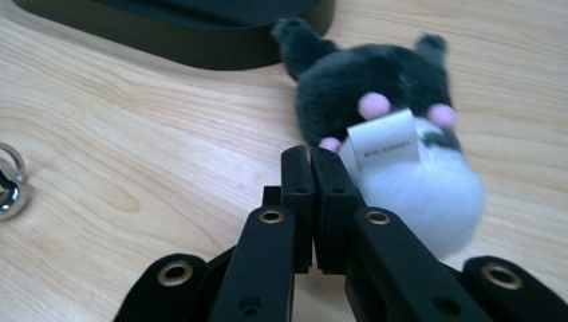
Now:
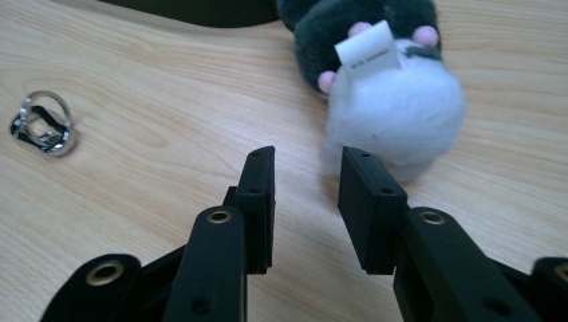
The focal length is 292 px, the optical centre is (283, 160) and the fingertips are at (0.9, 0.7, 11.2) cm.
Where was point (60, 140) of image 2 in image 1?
[9, 199]
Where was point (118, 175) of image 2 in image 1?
[78, 247]
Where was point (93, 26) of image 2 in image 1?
[62, 56]
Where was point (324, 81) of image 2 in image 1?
[327, 147]
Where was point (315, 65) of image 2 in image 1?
[317, 127]
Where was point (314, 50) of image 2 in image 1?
[317, 111]
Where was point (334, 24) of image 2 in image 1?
[343, 88]
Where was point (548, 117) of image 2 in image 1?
[559, 194]
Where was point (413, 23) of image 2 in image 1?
[429, 99]
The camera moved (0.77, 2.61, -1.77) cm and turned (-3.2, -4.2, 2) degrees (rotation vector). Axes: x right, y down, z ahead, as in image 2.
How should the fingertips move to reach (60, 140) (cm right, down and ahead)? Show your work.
Same point in image 1: (9, 199)
Lens distortion: small
Corrected for the turn = (9, 199) rotated by (3.2, 4.2, -2) degrees = (49, 189)
Disparity in y = 189 - 140 = 49 px
Pixels from centre = 189 - 160 = 29 px
Depth = (focal length * move down - pixels from centre * move ahead) / disparity = (292 * 2.61 - 29 * (-1.77)) / 49 = (762.12 - (-51.33)) / 49 = 813.45 / 49 = 16.6 cm
Right of the camera = (x - centre x) * depth / focal length = (60 - 283) * 16.6 / 292 = -12.7 cm
Down from the camera = (y - centre y) * depth / focal length = (140 - 160) * 16.6 / 292 = -1.1 cm
Offset = (right, down, depth) - fingertips = (-12.7, -1.1, 16.6) - (0.9, 0.7, 11.2) = (-13.6, -1.8, 5.4) cm
Between the fingers? no
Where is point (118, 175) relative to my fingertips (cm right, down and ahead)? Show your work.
Same point in image 1: (78, 247)
Lens distortion: small
Corrected for the turn = (78, 247) rotated by (3.2, 4.2, -2) degrees = (114, 232)
Disparity in y = 232 - 175 = 57 px
Pixels from centre = 232 - 160 = 72 px
Depth = (focal length * move down - pixels from centre * move ahead) / disparity = (292 * 2.61 - 72 * (-1.77)) / 57 = (762.12 - (-127.44)) / 57 = 889.56 / 57 = 15.6 cm
Right of the camera = (x - centre x) * depth / focal length = (118 - 283) * 15.6 / 292 = -8.8 cm
Down from the camera = (y - centre y) * depth / focal length = (175 - 160) * 15.6 / 292 = 0.8 cm
Offset = (right, down, depth) - fingertips = (-8.8, 0.8, 15.6) - (0.9, 0.7, 11.2) = (-9.7, 0.1, 4.4) cm
Between the fingers? no
